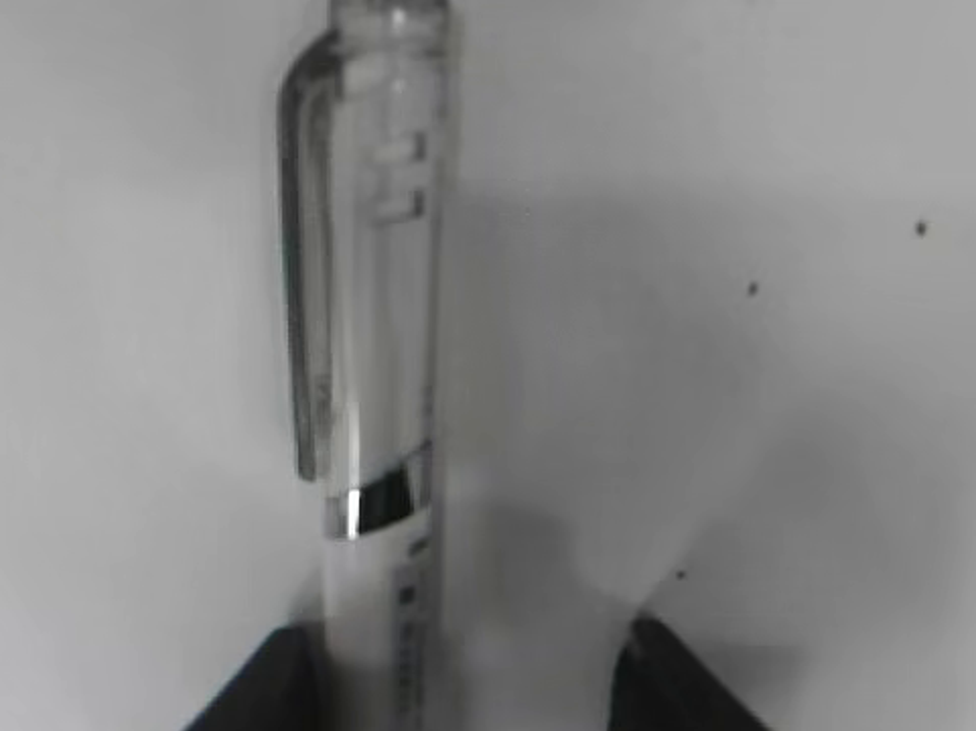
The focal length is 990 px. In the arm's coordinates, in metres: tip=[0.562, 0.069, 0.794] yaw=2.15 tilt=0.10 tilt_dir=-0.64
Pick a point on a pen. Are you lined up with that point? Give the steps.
Pen: pixel (378, 506)
Spot straight below the gripper: (459, 653)
Offset right in the picture ~ -0.007 m
Offset up in the picture ~ 0.025 m
Picture right, in the arm's axes = (cos(yaw), sin(yaw)) = (cos(2.15), sin(2.15)) = (-0.547, 0.837)
Picture up, in the arm's axes = (-sin(yaw), cos(yaw)) = (-0.837, -0.547)
Move = offset right * picture right + offset up * picture up = -0.007 * (-0.547, 0.837) + 0.025 * (-0.837, -0.547) = (-0.017, -0.020) m
New position = tip + move = (0.562, 0.069) + (-0.017, -0.020) = (0.545, 0.049) m
Length of the move = sqrt((-0.017)**2 + (-0.020)**2) = 0.026 m
Lined up (within 0.02 m)? 0.026 >= 0.02, so no
